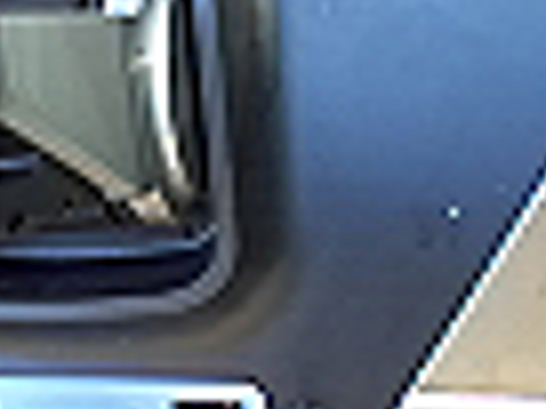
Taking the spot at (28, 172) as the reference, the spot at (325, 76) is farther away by 4.6 in.
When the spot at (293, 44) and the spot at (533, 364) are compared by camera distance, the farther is the spot at (533, 364).
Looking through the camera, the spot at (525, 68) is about 14.3 in away.
